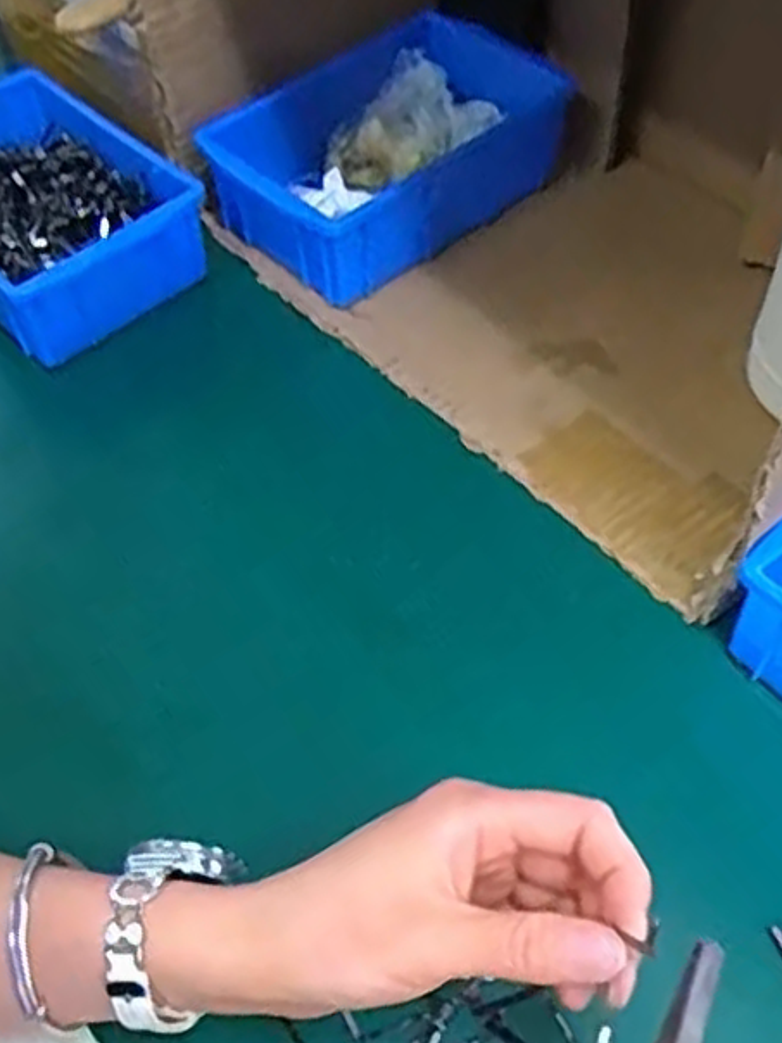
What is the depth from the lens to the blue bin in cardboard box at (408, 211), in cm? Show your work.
Edges: (235, 235), (559, 68)
True size across the view ≈ 22.5 cm
Size in pixels = √((559 - 235)² + (235 - 68)²) = 365 px
Focal length ≈ 1030 px
Distance = focal length × true size / size in pixels = 1030 × 22.5 / 365 = 63.5 cm
